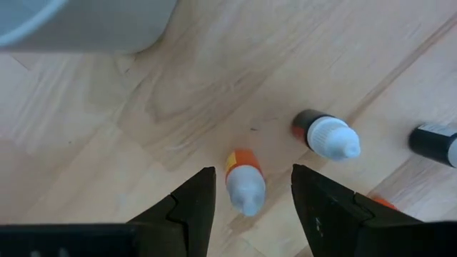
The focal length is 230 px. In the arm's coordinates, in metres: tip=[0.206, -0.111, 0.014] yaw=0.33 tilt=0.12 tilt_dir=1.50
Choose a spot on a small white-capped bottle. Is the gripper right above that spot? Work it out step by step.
Small white-capped bottle: pixel (245, 181)
Spot straight below the gripper: (251, 171)
Gap right in the image ≈ -0.004 m
Gap up in the image ≈ 0.003 m
Image right, in the arm's axes = (cos(yaw), sin(yaw)) = (cos(0.33), sin(0.33)) = (0.946, 0.324)
Image up, in the arm's axes = (-sin(yaw), cos(yaw)) = (-0.324, 0.946)
Move = gap right * image right + gap up * image up = -0.004 * (0.946, 0.324) + 0.003 * (-0.324, 0.946) = (-0.005, 0.002) m
New position = tip + move = (0.206, -0.111) + (-0.005, 0.002) = (0.201, -0.109) m
Length of the move = sqrt((-0.005)^2 + 0.002^2) = 0.005 m
Lined up (within 0.02 m)? 0.005 < 0.02, so yes
